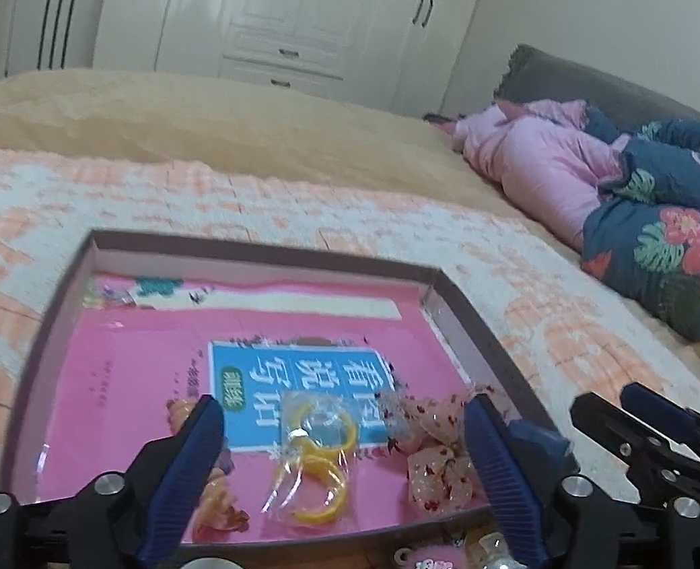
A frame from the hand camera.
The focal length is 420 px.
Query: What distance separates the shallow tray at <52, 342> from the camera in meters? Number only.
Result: 0.189
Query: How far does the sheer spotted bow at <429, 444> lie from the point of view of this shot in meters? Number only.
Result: 0.217
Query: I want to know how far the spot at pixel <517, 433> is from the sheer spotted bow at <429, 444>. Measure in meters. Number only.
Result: 0.062
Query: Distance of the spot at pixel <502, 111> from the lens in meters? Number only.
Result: 1.091
